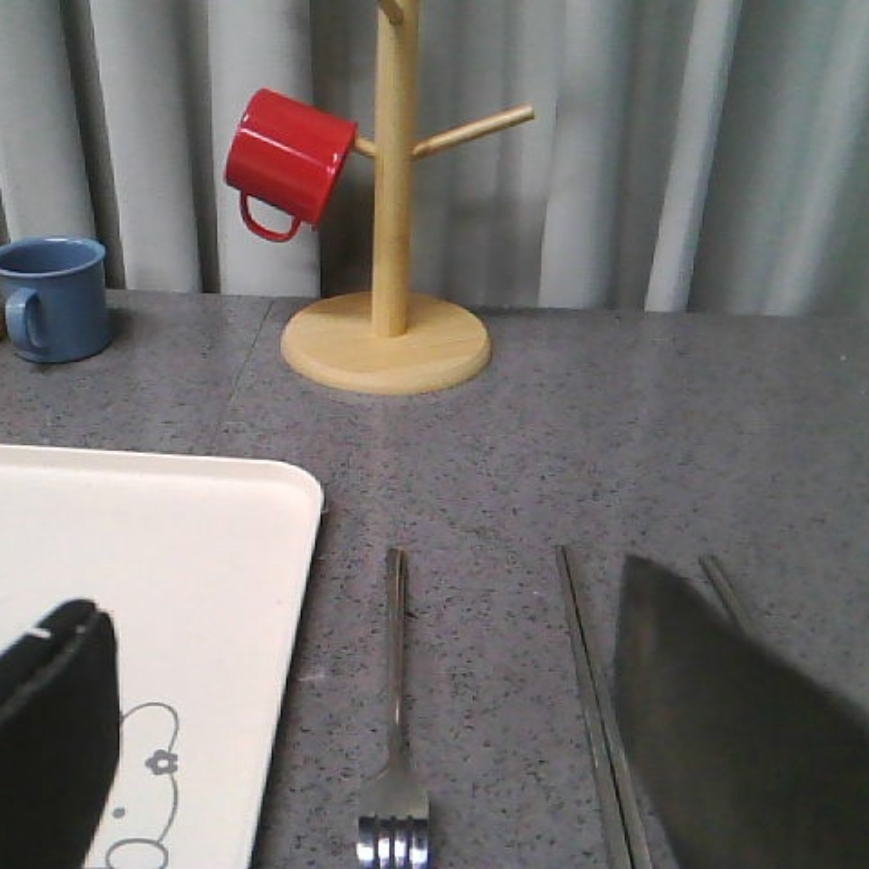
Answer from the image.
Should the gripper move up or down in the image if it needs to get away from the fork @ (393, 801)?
up
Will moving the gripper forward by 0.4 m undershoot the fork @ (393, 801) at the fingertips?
nope
